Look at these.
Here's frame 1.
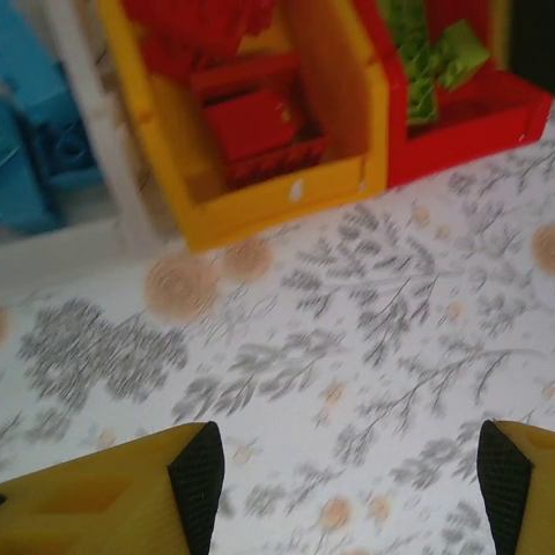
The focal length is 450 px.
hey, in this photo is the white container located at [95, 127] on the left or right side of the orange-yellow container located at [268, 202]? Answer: left
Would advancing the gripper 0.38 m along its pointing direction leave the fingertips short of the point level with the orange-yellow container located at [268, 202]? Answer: Nope
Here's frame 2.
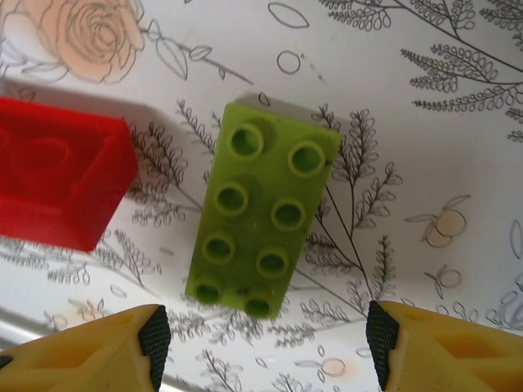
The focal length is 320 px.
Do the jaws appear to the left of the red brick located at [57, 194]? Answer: Nope
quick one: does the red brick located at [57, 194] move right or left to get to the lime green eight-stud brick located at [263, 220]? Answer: right
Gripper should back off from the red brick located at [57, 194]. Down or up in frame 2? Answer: down
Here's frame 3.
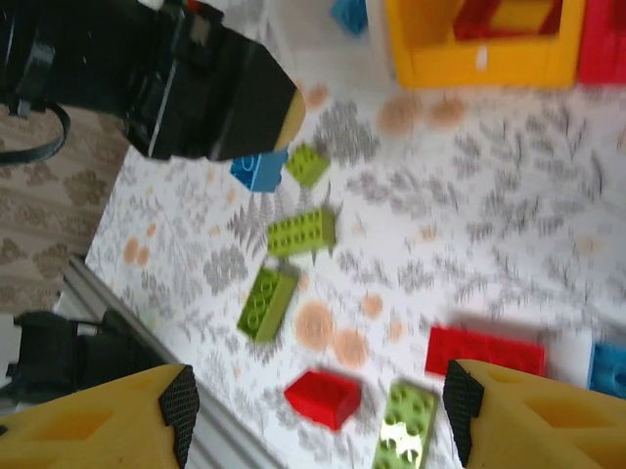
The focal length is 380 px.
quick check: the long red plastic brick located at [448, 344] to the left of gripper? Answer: Nope
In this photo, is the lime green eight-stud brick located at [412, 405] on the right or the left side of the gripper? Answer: right
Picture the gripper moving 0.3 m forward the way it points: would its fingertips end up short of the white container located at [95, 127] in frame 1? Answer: Nope
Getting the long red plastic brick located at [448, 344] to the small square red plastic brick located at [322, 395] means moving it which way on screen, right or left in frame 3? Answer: left
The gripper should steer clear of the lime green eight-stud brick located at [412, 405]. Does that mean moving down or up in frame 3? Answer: up
